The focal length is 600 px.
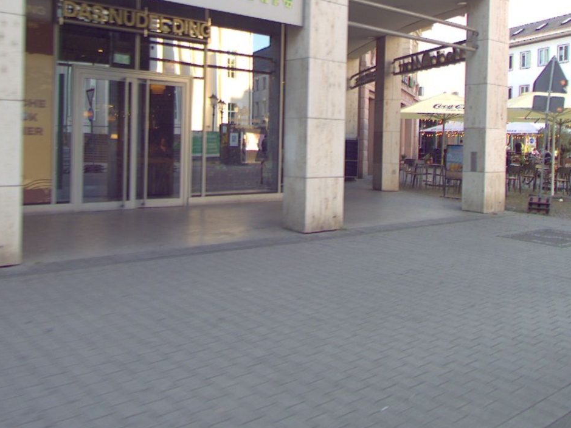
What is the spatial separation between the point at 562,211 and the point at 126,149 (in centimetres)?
889

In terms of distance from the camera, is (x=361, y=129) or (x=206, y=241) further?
(x=361, y=129)

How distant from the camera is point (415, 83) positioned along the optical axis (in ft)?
116

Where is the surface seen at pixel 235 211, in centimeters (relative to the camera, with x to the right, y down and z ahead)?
(-89, -5, 1058)

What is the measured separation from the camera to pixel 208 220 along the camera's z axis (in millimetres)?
9605

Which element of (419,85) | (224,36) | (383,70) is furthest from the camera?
(224,36)

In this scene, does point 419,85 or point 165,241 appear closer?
point 165,241

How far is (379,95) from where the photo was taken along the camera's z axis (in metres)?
17.1

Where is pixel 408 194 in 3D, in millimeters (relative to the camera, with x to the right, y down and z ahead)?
(2995, -477, 15053)

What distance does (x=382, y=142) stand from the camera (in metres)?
16.9

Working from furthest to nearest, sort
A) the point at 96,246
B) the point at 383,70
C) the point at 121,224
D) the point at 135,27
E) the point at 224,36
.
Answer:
the point at 224,36
the point at 383,70
the point at 135,27
the point at 121,224
the point at 96,246

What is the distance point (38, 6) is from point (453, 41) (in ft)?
29.8

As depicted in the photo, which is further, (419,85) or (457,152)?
(419,85)

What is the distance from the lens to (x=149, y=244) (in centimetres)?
742

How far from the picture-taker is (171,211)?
406 inches

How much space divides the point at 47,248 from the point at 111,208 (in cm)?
352

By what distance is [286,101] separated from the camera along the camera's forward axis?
29.7ft

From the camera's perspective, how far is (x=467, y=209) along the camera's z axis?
40.7 feet

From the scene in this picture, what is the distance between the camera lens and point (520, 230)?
10001 mm

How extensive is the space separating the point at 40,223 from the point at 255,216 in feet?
11.2

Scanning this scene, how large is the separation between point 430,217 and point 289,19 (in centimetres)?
437

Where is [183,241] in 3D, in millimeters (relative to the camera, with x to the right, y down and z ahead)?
(-1319, 328, 7741)

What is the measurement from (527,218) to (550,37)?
5004 cm
